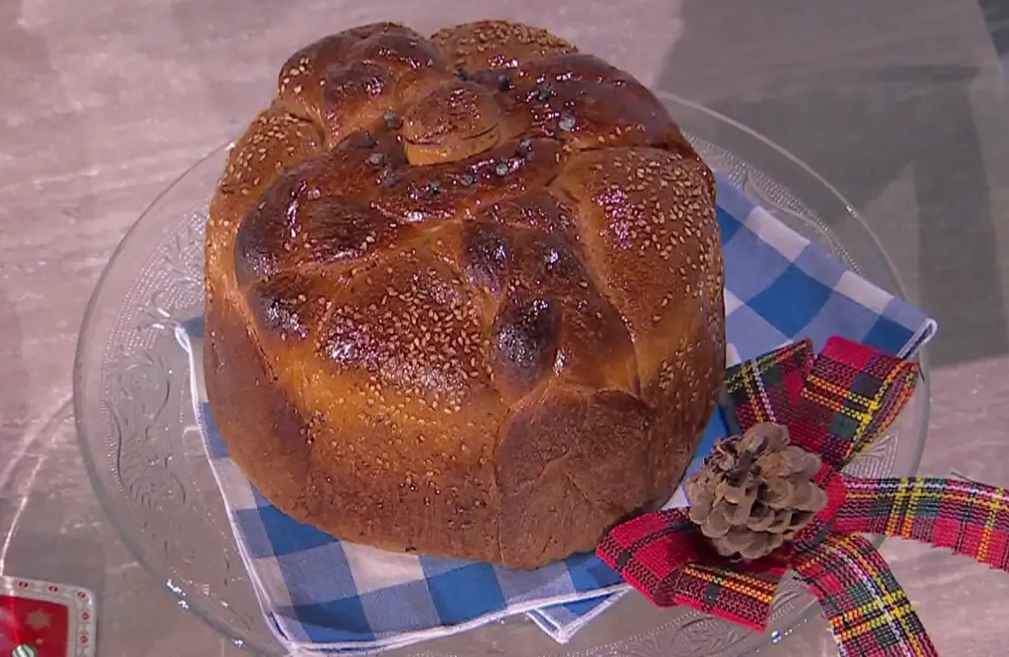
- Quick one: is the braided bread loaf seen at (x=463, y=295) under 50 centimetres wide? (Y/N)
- Y.
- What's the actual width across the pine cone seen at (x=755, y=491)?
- I'd say 5.0 centimetres.
